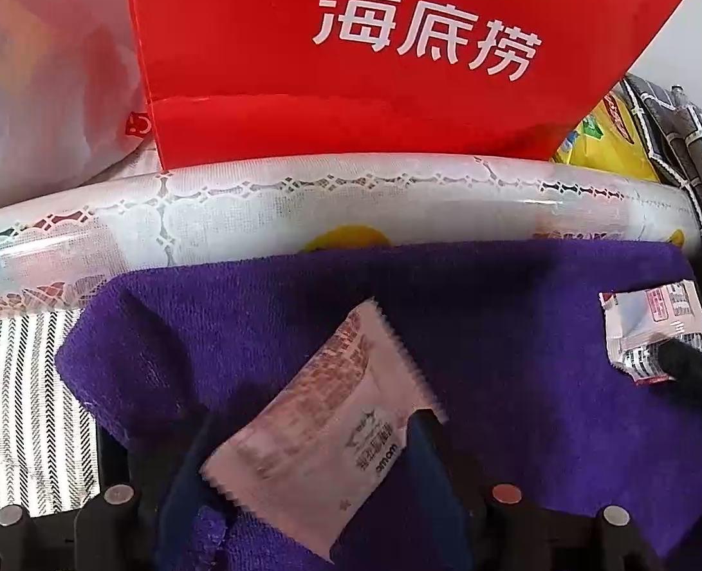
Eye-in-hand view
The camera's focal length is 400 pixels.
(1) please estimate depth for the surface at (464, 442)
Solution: 0.143 metres
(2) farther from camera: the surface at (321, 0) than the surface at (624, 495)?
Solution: Nope
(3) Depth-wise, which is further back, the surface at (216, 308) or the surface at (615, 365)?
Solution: The surface at (615, 365)
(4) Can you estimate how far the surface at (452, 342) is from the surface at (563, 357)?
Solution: 0.064 metres
